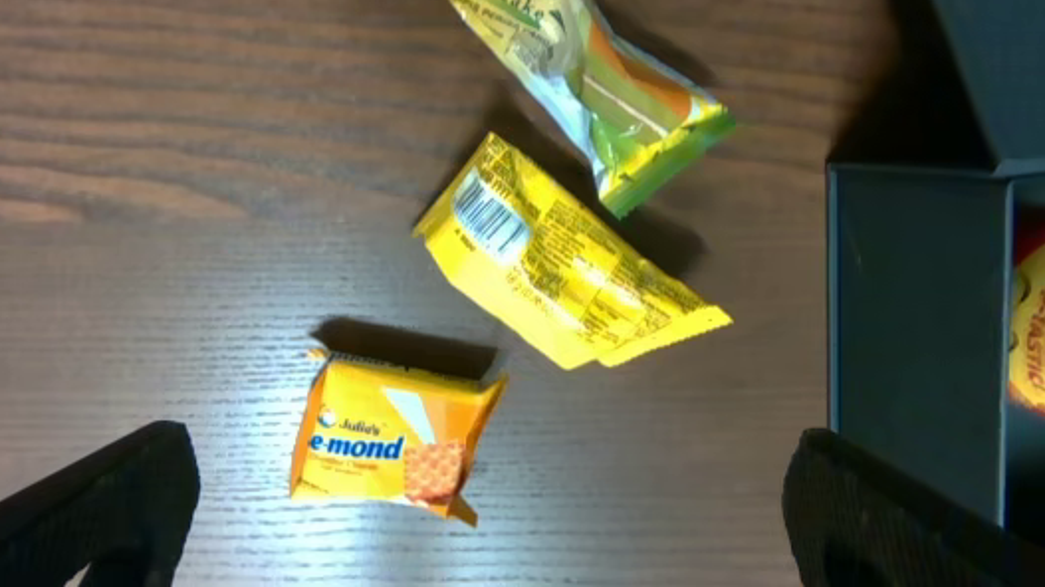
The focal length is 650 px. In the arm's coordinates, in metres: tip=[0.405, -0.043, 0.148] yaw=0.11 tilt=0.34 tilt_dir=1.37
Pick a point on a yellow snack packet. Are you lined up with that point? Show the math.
Yellow snack packet: pixel (528, 252)
Where the gripper would land: (443, 275)
Offset right in the picture ≈ 0.028 m
Offset up in the picture ≈ 0.009 m
Picture right, in the arm's axes = (cos(yaw), sin(yaw)) = (cos(0.11), sin(0.11)) = (0.994, 0.110)
Picture up, in the arm's axes = (-sin(yaw), cos(yaw)) = (-0.110, 0.994)
Move = offset right × picture right + offset up × picture up = 0.028 × (0.994, 0.110) + 0.009 × (-0.110, 0.994) = (0.027, 0.012) m
Target = tip + move = (0.405, -0.043) + (0.027, 0.012) = (0.432, -0.031) m
Distance to move = √(0.027² + 0.012²) = 0.030 m
Lined up (within 0.02 m)? 0.030 ≥ 0.02, so no
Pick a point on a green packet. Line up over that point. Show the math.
Green packet: pixel (637, 117)
Where the gripper would land: (443, 275)
Offset right in the picture ≈ 0.063 m
Offset up in the picture ≈ 0.055 m
Picture right, in the arm's axes = (cos(yaw), sin(yaw)) = (cos(0.11), sin(0.11)) = (0.994, 0.110)
Picture up, in the arm's axes = (-sin(yaw), cos(yaw)) = (-0.110, 0.994)
Move = offset right × picture right + offset up × picture up = 0.063 × (0.994, 0.110) + 0.055 × (-0.110, 0.994) = (0.057, 0.062) m
Target = tip + move = (0.405, -0.043) + (0.057, 0.062) = (0.462, 0.019) m
Distance to move = √(0.057² + 0.062²) = 0.084 m
Lined up before moving (within 0.02 m)? 0.084 ≥ 0.02, so no
